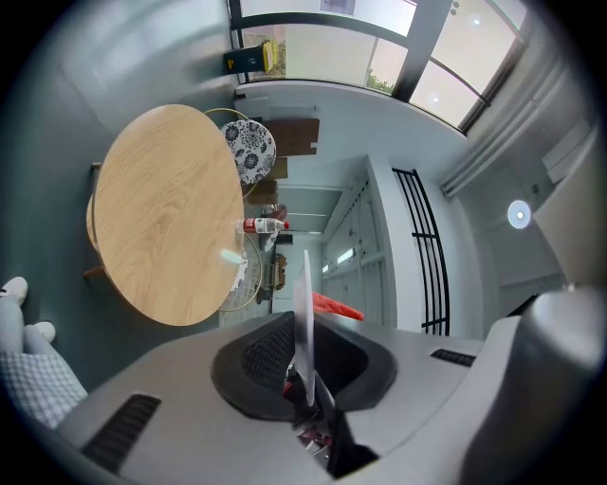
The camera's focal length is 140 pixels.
Distance from camera to the spot at column 389, row 212: does it exceed 4 m?
Answer:
nope
Of the spot at column 272, row 293 and the spot at column 190, row 316, which lies nearer to the camera?
Answer:
spot at column 190, row 316
How far is the spot at column 272, row 293 located from the spot at column 341, row 221 (meters)? No need to be exact.
Answer:
3.9
Tell me if the spot at column 341, row 221 is nearer to the camera than 4 m.
Answer:
nope
Find the depth of the spot at column 381, row 296. Report lengths in meters. No need to be exact.
Answer:
2.3
From where the camera stands, is the spot at column 319, row 242 or the spot at column 335, row 223 closer?
Answer:
spot at column 335, row 223
Please determine how far apart the spot at column 319, row 242 and the spot at column 335, row 223 are. Report lengths in meters. No need to be exact.
Answer:
1.3
